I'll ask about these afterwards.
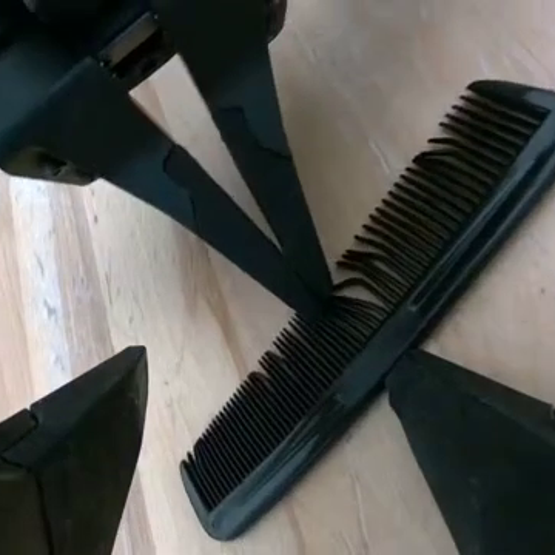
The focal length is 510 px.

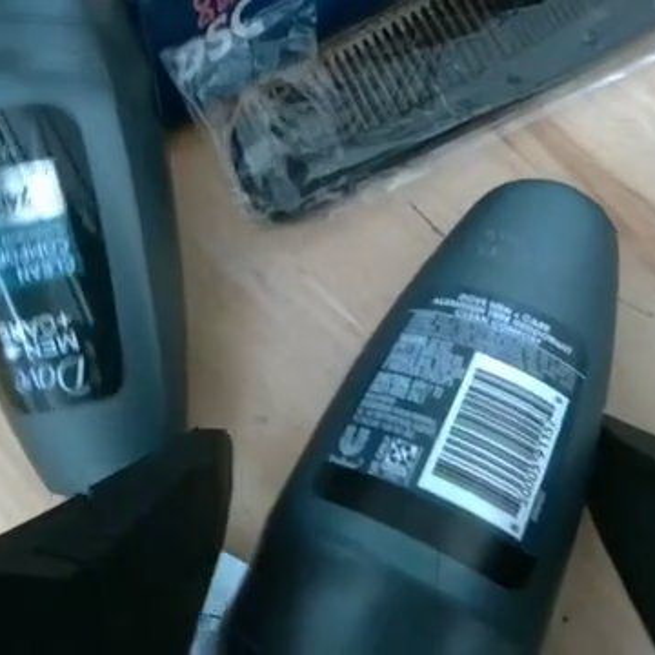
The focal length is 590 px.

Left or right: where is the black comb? right
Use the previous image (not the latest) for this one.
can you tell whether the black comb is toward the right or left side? right
